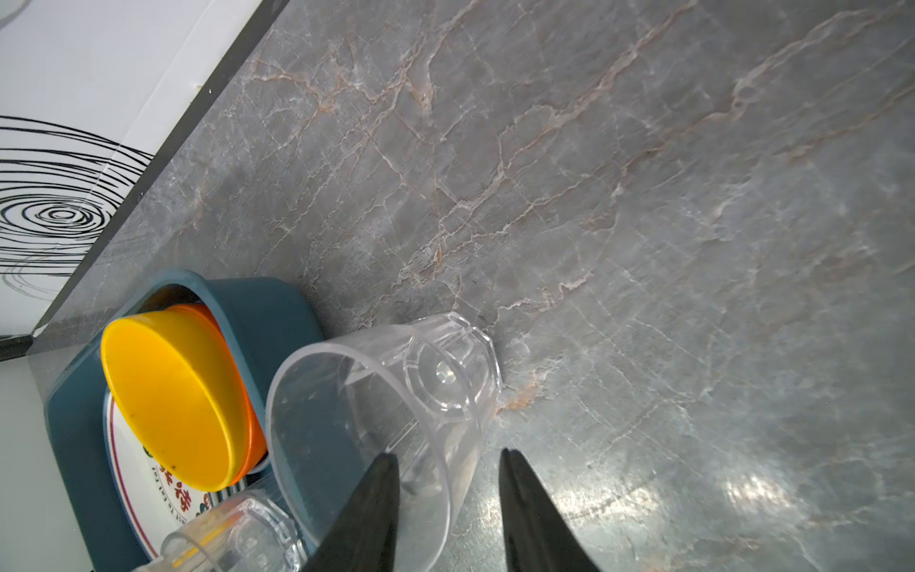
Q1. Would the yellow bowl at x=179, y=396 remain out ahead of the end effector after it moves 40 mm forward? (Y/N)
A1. Y

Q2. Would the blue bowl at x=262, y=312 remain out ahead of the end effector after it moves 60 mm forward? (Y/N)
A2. Y

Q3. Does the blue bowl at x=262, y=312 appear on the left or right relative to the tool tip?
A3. Left

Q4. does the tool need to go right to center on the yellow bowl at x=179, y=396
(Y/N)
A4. N

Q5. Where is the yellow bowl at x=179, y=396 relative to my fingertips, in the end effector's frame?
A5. 185 mm to the left / 80 mm down / 107 mm forward

